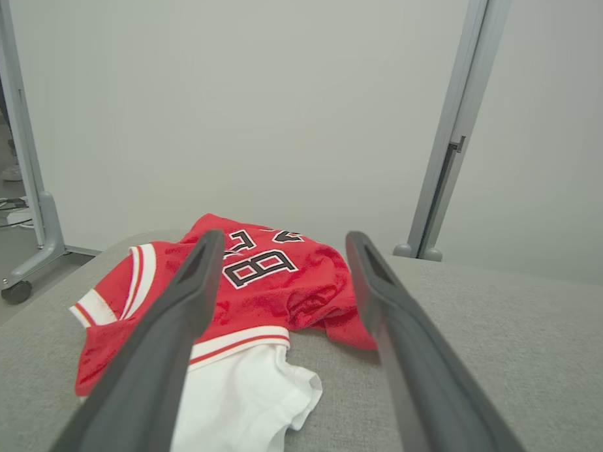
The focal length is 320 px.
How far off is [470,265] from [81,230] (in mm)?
1050

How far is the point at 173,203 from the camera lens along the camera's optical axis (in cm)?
81.9

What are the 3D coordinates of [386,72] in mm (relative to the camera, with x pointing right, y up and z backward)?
(170, 306, -631)

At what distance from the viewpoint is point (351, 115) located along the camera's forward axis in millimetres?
672

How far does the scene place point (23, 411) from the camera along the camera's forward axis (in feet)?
0.700

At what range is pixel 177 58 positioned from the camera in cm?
67.0

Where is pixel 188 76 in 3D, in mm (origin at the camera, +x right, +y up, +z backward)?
(-248, 328, -683)

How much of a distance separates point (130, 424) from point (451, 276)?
17.40 inches

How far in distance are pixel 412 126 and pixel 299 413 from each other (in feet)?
1.994

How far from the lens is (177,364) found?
0.217 ft

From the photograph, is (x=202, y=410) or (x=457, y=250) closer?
(x=202, y=410)

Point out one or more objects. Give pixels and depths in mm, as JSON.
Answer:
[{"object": "wheeled frame leg", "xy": [52, 242], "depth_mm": 902}]

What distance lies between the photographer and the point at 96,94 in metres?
0.727

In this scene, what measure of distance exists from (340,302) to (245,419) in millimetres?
114

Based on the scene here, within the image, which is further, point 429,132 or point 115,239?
point 115,239

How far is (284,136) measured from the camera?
709 mm

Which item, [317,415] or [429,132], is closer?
[317,415]

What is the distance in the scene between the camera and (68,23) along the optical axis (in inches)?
26.29
